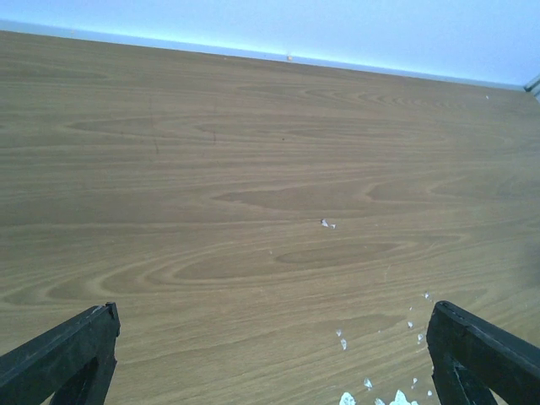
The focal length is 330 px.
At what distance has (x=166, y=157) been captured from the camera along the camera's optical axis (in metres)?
0.342

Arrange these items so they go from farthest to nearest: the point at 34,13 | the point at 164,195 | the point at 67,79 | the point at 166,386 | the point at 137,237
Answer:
the point at 34,13, the point at 67,79, the point at 164,195, the point at 137,237, the point at 166,386

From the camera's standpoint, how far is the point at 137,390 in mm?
242

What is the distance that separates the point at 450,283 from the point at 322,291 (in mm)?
172

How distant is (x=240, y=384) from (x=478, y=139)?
546mm

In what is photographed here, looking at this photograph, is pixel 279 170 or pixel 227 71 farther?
pixel 227 71

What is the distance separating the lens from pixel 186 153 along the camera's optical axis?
0.352 metres

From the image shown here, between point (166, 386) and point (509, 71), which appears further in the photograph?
point (509, 71)

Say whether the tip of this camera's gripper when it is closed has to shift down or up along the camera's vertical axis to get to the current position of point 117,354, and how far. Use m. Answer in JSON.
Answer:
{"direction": "down", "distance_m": 0.078}

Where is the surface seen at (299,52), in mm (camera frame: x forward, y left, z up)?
(524, -50, 243)

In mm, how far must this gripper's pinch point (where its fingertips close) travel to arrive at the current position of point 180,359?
200

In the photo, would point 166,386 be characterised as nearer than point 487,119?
Yes

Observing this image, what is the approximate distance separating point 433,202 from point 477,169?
0.138 metres

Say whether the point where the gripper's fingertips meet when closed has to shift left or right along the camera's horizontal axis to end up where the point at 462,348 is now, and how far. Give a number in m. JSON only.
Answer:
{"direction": "right", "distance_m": 0.045}

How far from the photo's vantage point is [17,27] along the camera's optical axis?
364 millimetres

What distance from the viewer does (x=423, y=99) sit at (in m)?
0.560

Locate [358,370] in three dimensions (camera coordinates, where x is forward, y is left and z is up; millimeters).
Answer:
(303, -82, -152)

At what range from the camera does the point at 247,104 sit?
0.417 meters

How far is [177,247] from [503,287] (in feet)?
1.316

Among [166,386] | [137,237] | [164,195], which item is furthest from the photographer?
[164,195]

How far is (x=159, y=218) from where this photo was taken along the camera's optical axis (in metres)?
0.308

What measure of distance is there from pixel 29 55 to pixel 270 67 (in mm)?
284

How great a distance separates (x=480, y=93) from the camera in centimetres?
64.2

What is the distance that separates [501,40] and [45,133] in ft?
2.469

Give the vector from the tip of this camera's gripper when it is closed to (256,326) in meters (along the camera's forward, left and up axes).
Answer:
(0.197, 0.012, -0.072)

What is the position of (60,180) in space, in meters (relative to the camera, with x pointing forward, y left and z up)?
(0.295, 0.187, 0.023)

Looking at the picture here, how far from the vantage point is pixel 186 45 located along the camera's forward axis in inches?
17.47
